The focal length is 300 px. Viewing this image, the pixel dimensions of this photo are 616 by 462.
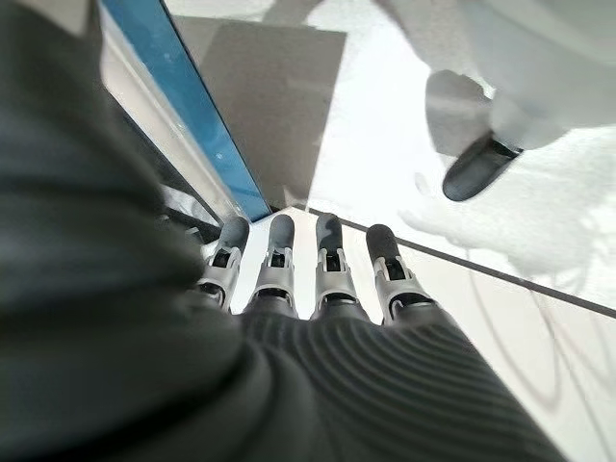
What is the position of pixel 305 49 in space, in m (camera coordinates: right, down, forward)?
(0.034, -0.318, 0.596)

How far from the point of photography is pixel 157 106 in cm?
30.3

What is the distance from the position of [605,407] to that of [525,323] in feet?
0.367

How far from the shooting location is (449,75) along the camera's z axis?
0.491 metres

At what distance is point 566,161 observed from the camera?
1.480 ft

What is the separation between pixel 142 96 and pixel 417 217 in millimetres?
466

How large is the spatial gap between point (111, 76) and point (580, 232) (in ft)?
2.054

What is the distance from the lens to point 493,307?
15.74 inches

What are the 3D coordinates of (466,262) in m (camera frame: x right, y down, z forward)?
(0.291, 0.080, 0.503)

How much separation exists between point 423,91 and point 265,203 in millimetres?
324

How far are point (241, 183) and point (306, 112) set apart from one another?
0.825 feet

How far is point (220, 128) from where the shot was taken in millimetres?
378

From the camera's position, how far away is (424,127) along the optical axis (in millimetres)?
526

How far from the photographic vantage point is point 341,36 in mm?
569

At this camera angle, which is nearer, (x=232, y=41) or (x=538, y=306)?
(x=538, y=306)

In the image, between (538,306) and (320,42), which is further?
(320,42)

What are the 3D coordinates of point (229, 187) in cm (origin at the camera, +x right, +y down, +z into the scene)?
(-8.2, -3.7, 42.3)

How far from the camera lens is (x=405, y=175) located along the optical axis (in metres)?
0.551

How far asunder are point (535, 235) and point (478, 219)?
3.00 inches

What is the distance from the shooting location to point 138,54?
0.272 meters
